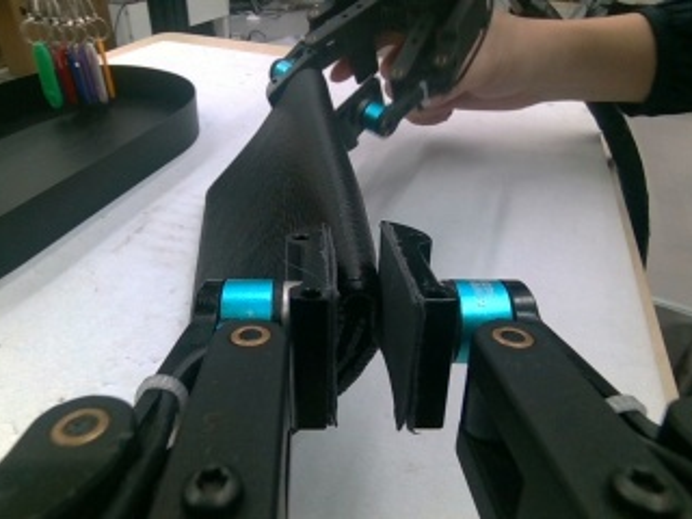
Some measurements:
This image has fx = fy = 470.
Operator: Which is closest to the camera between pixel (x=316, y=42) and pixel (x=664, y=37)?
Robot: Going with pixel (x=316, y=42).
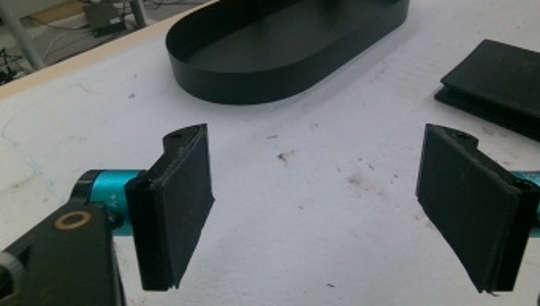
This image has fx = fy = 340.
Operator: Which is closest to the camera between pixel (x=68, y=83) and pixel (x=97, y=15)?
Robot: Going with pixel (x=68, y=83).
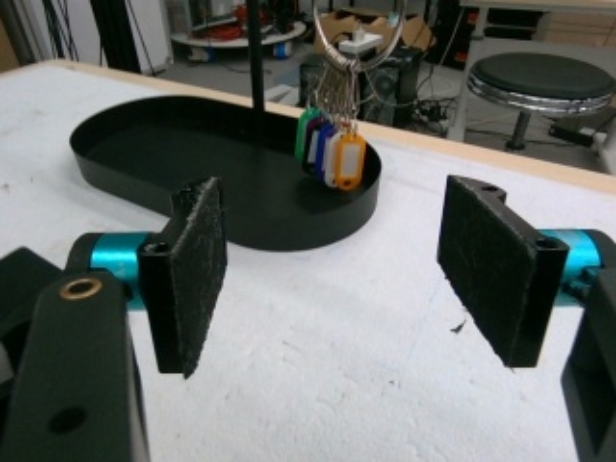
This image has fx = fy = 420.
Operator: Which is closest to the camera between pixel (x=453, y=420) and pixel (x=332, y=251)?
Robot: Going with pixel (x=453, y=420).
